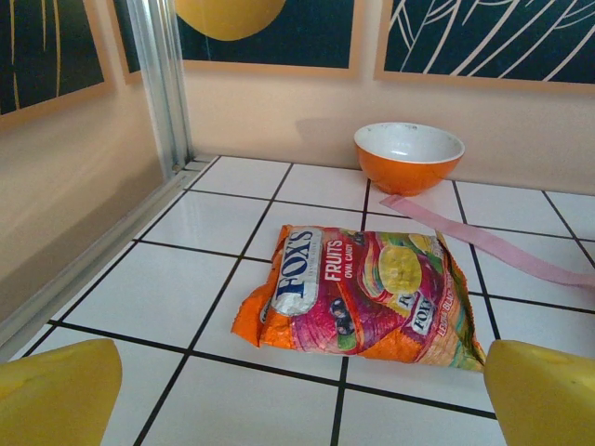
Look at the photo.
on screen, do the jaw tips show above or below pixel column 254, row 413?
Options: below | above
above
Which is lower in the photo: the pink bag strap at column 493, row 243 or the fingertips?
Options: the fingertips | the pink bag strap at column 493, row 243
the fingertips
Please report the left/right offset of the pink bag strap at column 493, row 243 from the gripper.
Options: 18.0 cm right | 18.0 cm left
18.0 cm right
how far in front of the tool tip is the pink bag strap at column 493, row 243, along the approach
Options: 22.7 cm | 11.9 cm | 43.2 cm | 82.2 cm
22.7 cm
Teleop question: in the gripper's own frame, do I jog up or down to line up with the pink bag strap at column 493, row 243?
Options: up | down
down
